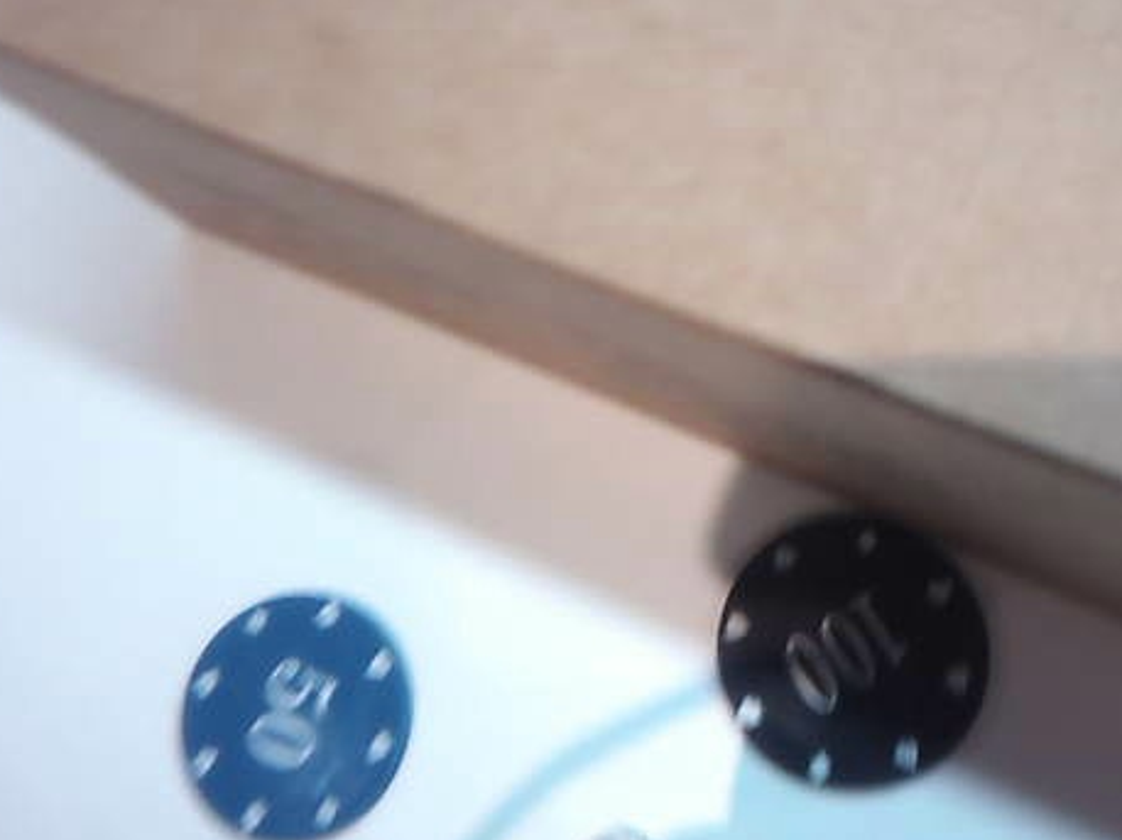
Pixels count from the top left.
Please state how far the blue chip @ (297, 716) has to travel left/right, up/down and forward/back, in directions relative to the camera, to get to the black chip @ (851, 628). Use m. Count left and down and forward as positive. Return JSON.

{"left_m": -0.085, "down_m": -0.016, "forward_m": -0.014}

Is the black chip @ (851, 628) less than 0.05 meters wide from edge to edge? Return JSON.

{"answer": true}

